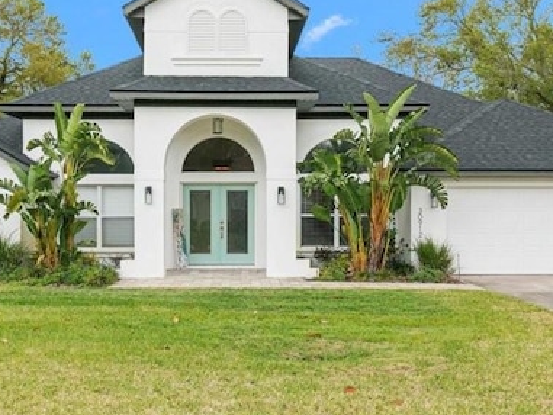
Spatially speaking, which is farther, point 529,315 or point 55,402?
point 529,315

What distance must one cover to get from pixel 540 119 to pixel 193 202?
11.2 m

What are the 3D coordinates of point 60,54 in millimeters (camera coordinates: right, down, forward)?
(-13260, -9384, 37873)

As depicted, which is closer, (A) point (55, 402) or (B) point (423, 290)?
(A) point (55, 402)

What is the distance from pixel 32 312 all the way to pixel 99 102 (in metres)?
8.66

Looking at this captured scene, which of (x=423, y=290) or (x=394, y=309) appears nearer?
(x=394, y=309)

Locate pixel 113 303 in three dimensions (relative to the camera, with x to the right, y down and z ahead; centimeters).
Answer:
(-301, 179, 1145)

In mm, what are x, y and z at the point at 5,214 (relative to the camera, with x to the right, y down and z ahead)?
(-6999, 168, 15863)

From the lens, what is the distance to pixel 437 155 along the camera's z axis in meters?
15.3

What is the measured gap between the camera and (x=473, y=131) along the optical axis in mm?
18993

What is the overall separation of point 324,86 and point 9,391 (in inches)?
557

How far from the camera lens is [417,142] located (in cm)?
1522

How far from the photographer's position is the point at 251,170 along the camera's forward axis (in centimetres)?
1812

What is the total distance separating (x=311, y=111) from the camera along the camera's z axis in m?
17.2

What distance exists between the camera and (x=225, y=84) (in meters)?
16.3

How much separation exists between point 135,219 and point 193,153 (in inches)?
124

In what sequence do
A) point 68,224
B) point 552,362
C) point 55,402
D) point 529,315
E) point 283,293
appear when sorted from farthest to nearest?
point 68,224, point 283,293, point 529,315, point 552,362, point 55,402

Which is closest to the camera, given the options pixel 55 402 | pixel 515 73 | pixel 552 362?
pixel 55 402

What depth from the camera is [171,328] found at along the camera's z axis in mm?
9125

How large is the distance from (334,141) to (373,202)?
197 cm

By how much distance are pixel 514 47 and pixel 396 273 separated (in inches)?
900

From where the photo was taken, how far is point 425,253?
16107 mm

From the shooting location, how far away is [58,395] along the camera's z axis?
19.3 ft
